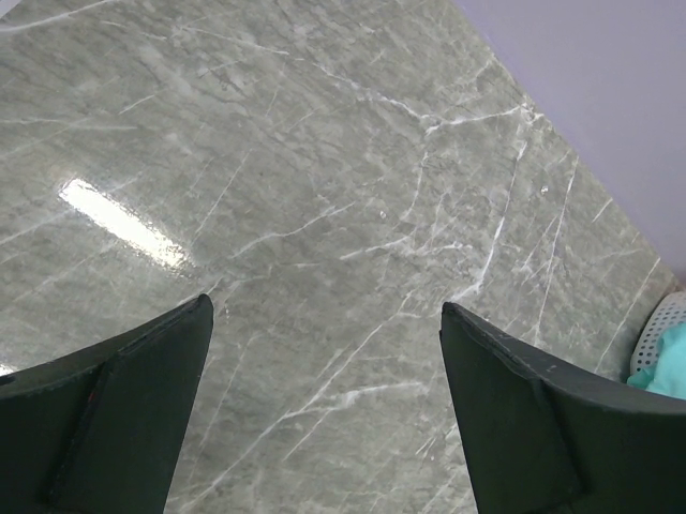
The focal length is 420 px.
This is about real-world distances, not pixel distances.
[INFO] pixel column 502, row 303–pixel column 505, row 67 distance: 0.29m
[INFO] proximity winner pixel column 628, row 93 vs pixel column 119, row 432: Pixel column 119, row 432
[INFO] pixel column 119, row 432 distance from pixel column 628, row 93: 0.59m
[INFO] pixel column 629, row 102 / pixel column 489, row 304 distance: 0.29m
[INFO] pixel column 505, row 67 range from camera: 0.52m
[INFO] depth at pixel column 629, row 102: 0.49m
